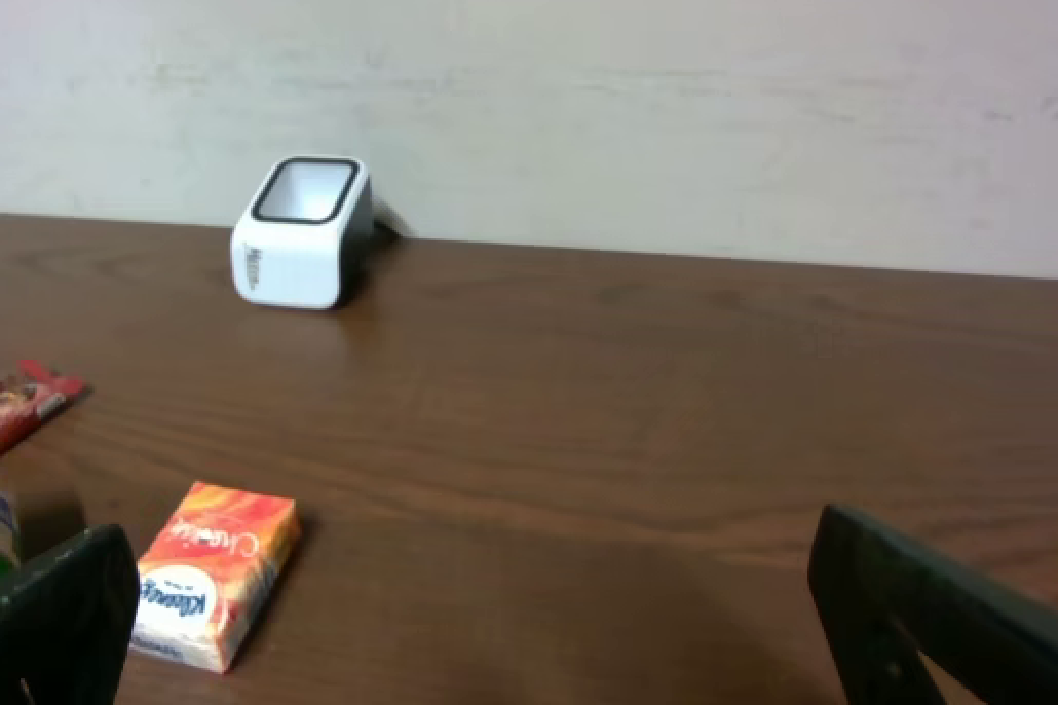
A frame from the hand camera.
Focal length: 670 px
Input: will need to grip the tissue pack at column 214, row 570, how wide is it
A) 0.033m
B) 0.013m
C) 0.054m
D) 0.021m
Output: C
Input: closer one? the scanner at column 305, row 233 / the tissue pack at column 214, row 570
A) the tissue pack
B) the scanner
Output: A
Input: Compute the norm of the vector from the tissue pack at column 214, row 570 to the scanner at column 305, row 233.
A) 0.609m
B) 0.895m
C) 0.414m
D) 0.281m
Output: D
